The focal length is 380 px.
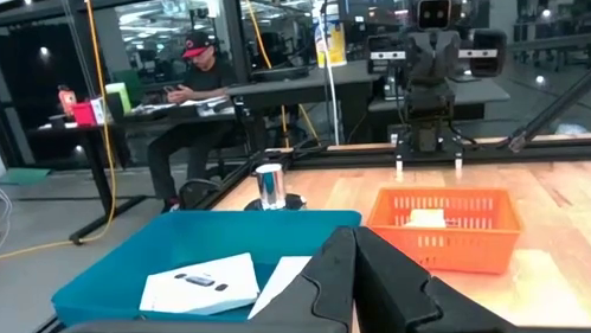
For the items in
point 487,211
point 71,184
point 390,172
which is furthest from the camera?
point 71,184

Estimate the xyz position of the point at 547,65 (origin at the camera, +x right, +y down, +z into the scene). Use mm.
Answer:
(2097, -836, 3135)

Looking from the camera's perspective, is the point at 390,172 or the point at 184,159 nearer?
the point at 390,172

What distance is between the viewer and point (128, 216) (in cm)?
291.7

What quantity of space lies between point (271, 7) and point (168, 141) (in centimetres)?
140.1

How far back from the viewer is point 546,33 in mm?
3085

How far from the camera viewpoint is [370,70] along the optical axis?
1.884 ft

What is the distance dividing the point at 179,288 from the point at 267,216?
0.123 meters

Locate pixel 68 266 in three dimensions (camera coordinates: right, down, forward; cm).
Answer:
(-134.3, 58.9, 226.4)

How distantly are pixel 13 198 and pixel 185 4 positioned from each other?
8.126ft

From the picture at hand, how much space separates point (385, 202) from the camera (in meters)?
0.485

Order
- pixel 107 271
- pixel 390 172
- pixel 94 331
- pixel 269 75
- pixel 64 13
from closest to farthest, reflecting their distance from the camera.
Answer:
pixel 94 331 < pixel 107 271 < pixel 390 172 < pixel 269 75 < pixel 64 13

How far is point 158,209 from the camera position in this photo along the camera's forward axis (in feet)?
9.757

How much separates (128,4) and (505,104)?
336.8 centimetres

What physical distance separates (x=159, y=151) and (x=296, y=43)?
140.8cm

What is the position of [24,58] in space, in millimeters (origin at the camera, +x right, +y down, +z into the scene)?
(-2602, -1032, 3752)

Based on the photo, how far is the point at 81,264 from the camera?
7.409ft

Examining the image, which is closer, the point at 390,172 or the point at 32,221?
the point at 390,172

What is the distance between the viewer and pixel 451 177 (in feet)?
2.160

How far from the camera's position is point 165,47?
3.407 meters

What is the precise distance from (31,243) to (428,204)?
299.8cm

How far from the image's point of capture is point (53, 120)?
2.460 metres

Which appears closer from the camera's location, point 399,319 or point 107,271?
point 399,319
